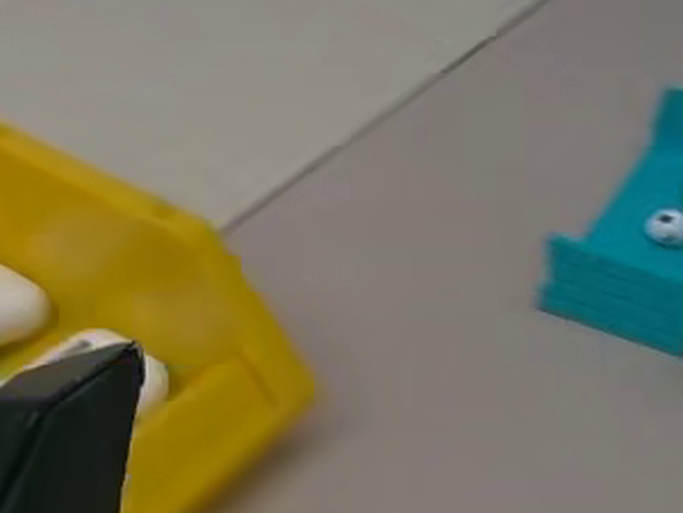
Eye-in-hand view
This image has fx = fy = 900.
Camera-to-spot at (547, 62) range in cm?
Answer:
51.9 cm
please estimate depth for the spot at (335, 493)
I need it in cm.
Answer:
26.0 cm
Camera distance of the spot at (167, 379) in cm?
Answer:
27.7 cm
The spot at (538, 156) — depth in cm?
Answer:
42.8 cm
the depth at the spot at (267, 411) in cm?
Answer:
25.5 cm
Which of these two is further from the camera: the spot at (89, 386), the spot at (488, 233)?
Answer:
The spot at (488, 233)
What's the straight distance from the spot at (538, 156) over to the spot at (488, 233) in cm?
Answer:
7.1 cm
